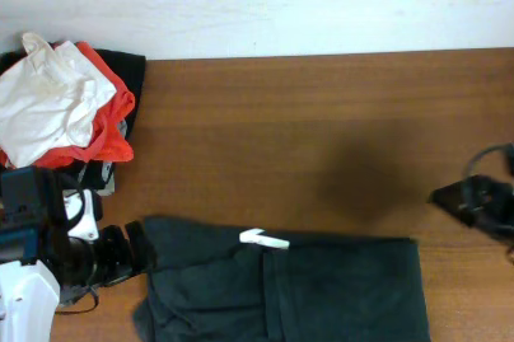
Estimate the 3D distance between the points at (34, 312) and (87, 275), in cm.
16.9
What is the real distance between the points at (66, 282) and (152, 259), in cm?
11.2
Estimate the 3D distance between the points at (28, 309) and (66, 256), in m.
0.10
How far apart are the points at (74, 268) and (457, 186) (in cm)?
47.4
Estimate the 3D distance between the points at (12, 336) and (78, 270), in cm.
17.8
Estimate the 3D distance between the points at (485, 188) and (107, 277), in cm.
47.3
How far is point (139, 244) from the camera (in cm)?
72.6
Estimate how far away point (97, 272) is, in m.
0.68
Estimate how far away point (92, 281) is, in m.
0.69
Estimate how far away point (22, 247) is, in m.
0.53
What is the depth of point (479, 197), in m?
0.71
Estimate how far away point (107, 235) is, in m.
0.71
